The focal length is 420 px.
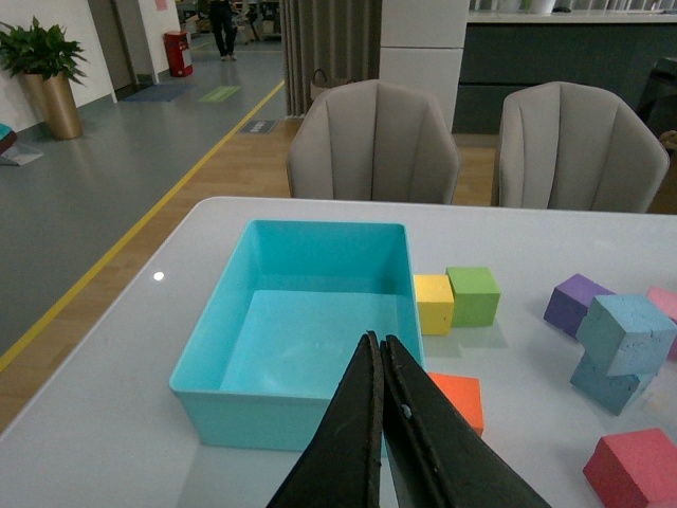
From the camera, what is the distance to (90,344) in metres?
0.580

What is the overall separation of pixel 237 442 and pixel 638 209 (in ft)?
3.526

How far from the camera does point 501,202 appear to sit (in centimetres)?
106.3

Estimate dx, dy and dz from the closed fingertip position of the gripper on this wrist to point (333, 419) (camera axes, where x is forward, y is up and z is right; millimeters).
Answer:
(-32, -5, -10)

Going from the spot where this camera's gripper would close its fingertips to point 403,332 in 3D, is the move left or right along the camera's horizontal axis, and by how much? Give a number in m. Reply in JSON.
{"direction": "right", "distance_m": 0.075}

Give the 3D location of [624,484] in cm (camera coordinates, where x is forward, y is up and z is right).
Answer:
(36.2, -19.4, 24.8)

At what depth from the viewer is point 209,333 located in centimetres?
48.1

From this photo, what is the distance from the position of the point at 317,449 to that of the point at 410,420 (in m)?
0.017

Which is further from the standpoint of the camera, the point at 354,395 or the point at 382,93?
the point at 382,93

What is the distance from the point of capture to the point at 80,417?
48.3cm

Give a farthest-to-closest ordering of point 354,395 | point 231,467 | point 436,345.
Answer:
point 436,345
point 231,467
point 354,395

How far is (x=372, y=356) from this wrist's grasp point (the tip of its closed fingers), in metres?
0.014

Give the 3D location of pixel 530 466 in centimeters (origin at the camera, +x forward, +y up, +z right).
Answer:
(42.7, -21.1, 19.7)

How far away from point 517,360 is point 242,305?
14.92 inches

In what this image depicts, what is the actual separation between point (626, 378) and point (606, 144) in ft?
2.561

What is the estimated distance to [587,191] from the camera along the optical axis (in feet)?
3.476

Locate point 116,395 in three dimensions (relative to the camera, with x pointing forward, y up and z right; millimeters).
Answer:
(507, -164, -268)

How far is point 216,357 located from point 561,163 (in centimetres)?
95.1

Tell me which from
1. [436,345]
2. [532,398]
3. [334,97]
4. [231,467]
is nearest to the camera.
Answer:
[231,467]

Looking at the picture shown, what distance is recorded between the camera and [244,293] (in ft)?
1.993

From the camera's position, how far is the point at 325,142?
3.347 ft

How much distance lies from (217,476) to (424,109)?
860mm

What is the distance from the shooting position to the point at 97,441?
0.458 meters

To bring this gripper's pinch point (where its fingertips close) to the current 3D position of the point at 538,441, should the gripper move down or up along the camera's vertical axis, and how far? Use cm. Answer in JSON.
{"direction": "down", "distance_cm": 17.4}

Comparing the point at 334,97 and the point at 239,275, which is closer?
the point at 239,275

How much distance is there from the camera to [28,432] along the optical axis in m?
0.469

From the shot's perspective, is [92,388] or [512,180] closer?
[92,388]
